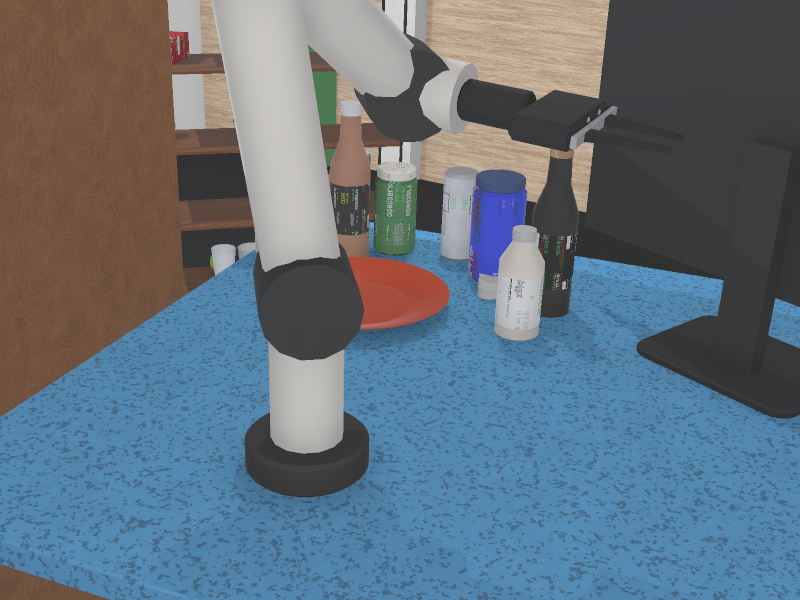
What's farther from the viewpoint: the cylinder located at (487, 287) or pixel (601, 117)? The cylinder located at (487, 287)
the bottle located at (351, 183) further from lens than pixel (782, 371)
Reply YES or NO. YES
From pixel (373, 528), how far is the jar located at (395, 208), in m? ~0.68 m
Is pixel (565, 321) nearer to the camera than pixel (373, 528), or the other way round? Pixel (373, 528)
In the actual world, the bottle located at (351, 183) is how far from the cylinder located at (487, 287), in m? ~0.25 m
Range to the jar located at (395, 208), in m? ~1.52 m
